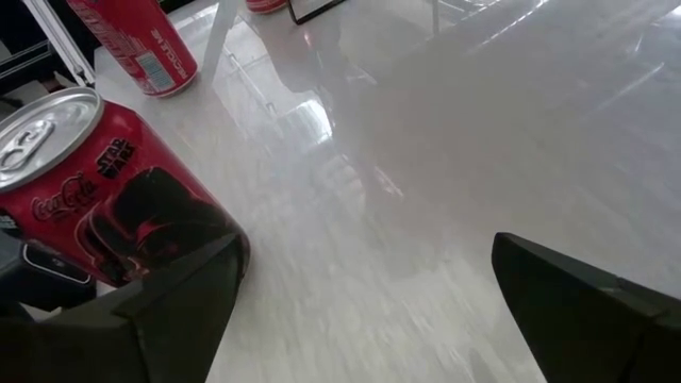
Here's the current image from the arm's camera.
- To get the tool pointing straight at the red Coca-Cola can seen at x=104, y=200, which way do I go and by how much, in cm? Digits only. Use signs: + is right and up.
= -9.6, 0.9
- To get the tool pointing straight at the can lid, which way do I go and by how much, in cm? Digits only. Count right and up as positive.
= -11.8, 3.4
- What is the remaining forward travel for the fingers to reach the can lid, in cm? Digits only.
= 2.9
- With 4.3 cm more along my pointing direction, would I still be short of the red Coca-Cola can seen at x=104, y=200? Yes or no?
= no
